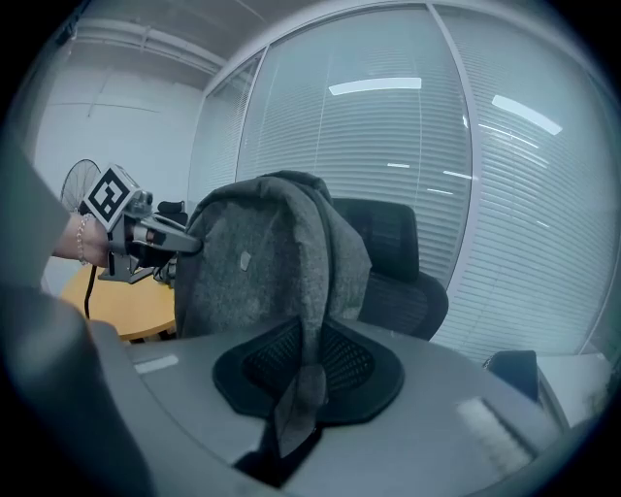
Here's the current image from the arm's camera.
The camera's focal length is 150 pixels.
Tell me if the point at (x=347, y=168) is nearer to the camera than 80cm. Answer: Yes.
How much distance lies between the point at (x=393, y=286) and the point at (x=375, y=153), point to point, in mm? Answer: 417mm.
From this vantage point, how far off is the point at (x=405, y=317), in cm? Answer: 30.0cm.
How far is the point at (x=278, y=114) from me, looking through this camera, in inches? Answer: 22.9in.
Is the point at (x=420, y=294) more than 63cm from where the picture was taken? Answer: No.
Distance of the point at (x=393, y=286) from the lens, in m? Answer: 0.322m.
